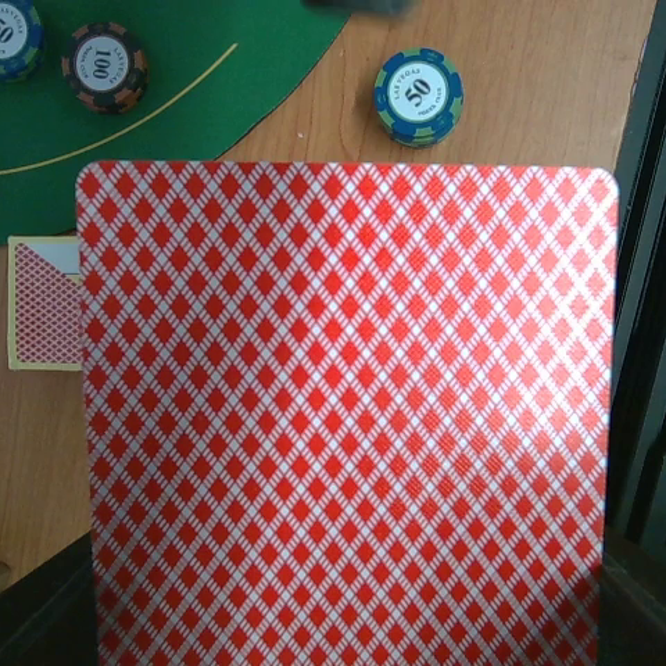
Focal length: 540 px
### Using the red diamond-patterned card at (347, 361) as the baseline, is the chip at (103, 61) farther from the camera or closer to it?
farther

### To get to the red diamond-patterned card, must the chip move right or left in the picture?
right

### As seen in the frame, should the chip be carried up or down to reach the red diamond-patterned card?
down

